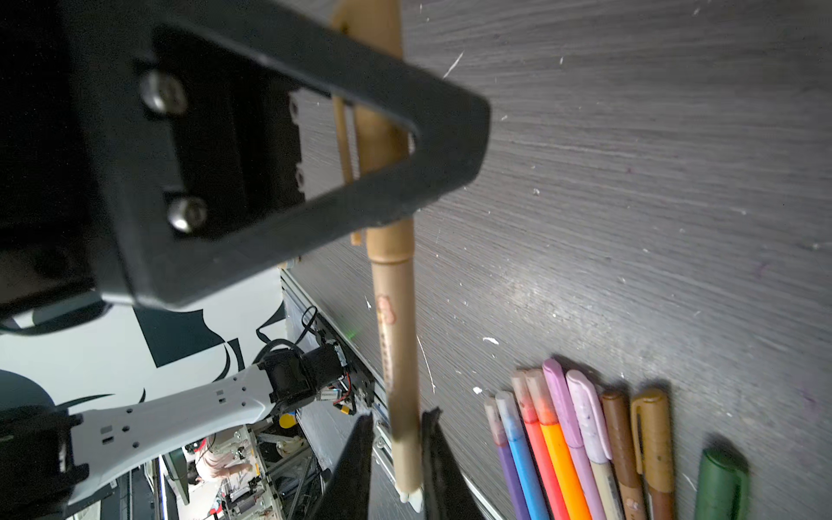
Prompt: Does reaching the green pen seen at (723, 473) mean moving the hand left or right? Use a full sentence.
Response: From the hand's current position, the green pen seen at (723, 473) is to the right.

Prompt: How far must I push the gripper forward so the fingertips line up with the green pen seen at (723, 473)? Use a full sentence.
Response: Only counting the approach direction, the green pen seen at (723, 473) is forward of the fingertip plane by 0.024 m.

Prompt: Relative to the claw's center line in the wrist camera, how far up or down is the green pen seen at (723, 473)? Use a full sentence.
Response: Relative to where the jaws point in the wrist view, the green pen seen at (723, 473) is 0.070 m down.

